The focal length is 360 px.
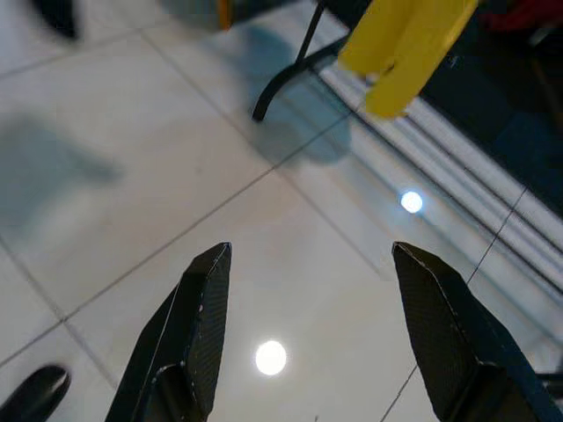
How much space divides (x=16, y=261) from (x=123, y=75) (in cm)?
47.2

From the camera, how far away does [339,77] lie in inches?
39.70

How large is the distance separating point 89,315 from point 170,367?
0.64 meters

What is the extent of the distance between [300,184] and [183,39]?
1.635 ft

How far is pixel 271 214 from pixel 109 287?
0.34m

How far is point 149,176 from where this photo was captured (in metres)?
0.76

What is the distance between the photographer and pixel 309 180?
83.2cm

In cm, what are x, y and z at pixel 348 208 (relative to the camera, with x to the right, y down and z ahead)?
(15.6, 0.6, 82.3)

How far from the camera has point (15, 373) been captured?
21.53 inches

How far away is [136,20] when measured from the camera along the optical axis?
35.75 inches

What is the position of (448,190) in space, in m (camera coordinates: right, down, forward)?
(0.432, -0.041, 0.914)

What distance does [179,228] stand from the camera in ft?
2.34

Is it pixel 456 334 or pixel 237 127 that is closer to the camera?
pixel 456 334

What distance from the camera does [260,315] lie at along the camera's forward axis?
0.67 m

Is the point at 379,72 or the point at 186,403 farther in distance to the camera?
the point at 379,72

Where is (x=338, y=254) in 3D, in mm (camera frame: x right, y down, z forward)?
(123, 105, 767)

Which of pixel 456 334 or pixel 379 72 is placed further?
pixel 379 72

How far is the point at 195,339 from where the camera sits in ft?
0.24

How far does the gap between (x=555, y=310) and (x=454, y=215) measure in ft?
1.04

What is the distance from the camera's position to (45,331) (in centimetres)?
57.8

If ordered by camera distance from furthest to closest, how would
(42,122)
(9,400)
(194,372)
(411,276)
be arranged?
(42,122) > (9,400) > (411,276) > (194,372)

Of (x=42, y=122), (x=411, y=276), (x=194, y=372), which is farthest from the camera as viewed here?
(x=42, y=122)

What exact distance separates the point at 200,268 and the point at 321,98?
0.92m
